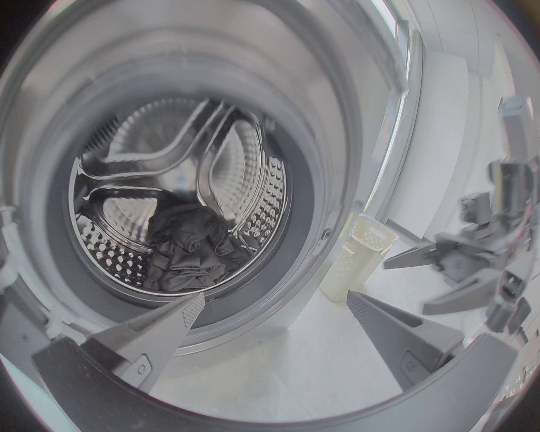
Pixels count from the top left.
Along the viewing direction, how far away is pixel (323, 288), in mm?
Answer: About 676 mm
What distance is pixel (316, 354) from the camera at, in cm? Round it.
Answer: About 41 cm
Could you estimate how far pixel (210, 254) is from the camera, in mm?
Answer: About 281 mm
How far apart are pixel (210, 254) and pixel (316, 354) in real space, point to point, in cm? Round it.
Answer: About 53 cm
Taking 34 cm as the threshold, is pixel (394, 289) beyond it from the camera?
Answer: Yep
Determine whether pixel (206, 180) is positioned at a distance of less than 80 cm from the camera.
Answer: Yep
